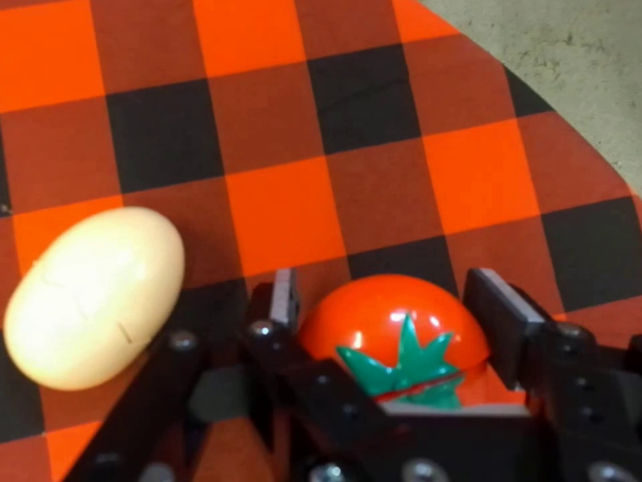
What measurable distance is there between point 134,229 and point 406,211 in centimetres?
10.5

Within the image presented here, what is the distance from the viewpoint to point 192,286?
0.616 ft

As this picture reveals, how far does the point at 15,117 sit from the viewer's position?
186mm

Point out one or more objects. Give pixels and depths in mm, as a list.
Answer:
- tomato (396,315): 142 mm
- single egg (95,302): 146 mm

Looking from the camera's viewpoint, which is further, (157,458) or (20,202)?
(20,202)

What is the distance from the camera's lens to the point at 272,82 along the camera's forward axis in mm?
199

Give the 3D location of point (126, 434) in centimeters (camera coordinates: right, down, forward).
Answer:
(-3.5, 3.5, 8.7)

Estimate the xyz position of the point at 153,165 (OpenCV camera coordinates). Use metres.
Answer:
(-0.066, -0.030, 0.191)

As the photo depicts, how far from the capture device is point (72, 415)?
17.7 cm

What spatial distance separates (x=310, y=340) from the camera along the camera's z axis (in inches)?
5.74

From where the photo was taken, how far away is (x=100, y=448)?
8.3 centimetres

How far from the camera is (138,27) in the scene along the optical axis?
0.20m

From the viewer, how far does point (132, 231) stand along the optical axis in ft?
0.51

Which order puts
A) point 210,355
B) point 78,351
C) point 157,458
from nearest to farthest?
point 157,458
point 210,355
point 78,351

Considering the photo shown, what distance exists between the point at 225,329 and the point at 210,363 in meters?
0.08

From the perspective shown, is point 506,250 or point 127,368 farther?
point 506,250

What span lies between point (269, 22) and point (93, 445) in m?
0.17

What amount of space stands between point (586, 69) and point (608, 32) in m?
0.10
